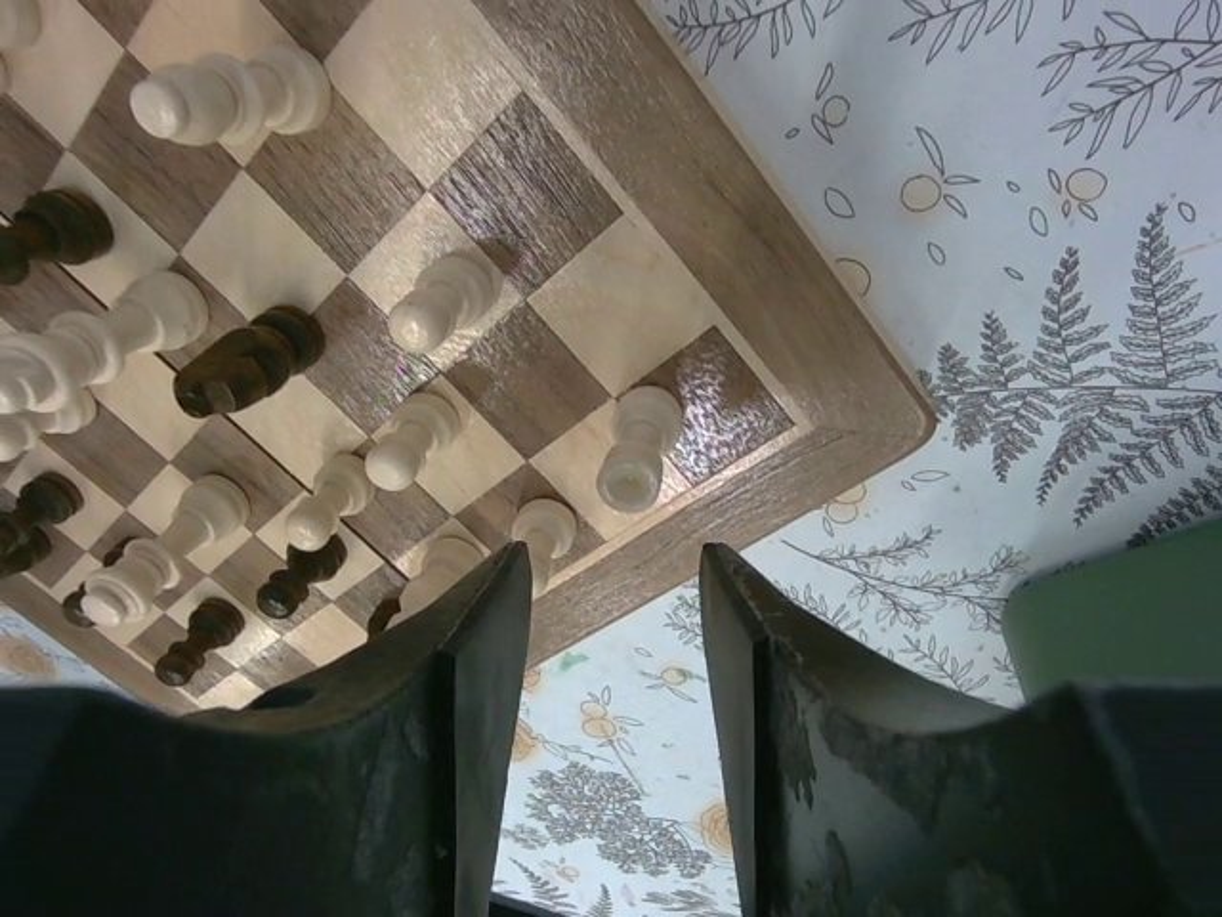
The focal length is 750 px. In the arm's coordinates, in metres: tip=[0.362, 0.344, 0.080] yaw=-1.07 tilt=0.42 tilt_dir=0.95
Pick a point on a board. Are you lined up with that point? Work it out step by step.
Board: pixel (537, 132)
Spot straight below the gripper: (644, 465)
Gap right in the image ≈ -0.022 m
Gap up in the image ≈ 0.076 m
Image right, in the arm's axes = (cos(yaw), sin(yaw)) = (cos(-1.07), sin(-1.07)) = (0.480, -0.877)
Image up, in the arm's axes = (-sin(yaw), cos(yaw)) = (0.877, 0.480)
Move = gap right * image right + gap up * image up = -0.022 * (0.480, -0.877) + 0.076 * (0.877, 0.480) = (0.056, 0.056) m
New position = tip + move = (0.362, 0.344) + (0.056, 0.056) = (0.418, 0.400) m
Distance to move = sqrt(0.056^2 + 0.056^2) = 0.079 m
Lined up (within 0.02 m)? 0.079 >= 0.02, so no
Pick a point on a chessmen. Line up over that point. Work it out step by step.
Chessmen: pixel (249, 363)
Spot straight below the gripper: (644, 465)
Gap right in the image ≈ -0.080 m
Gap up in the image ≈ 0.033 m
Image right, in the arm's axes = (cos(yaw), sin(yaw)) = (cos(-1.07), sin(-1.07)) = (0.480, -0.877)
Image up, in the arm's axes = (-sin(yaw), cos(yaw)) = (0.877, 0.480)
Move = gap right * image right + gap up * image up = -0.080 * (0.480, -0.877) + 0.033 * (0.877, 0.480) = (-0.009, 0.086) m
New position = tip + move = (0.362, 0.344) + (-0.009, 0.086) = (0.353, 0.430) m
Distance to move = sqrt((-0.009)^2 + 0.086^2) = 0.086 m
Lined up before moving (within 0.02 m)? 0.086 >= 0.02, so no
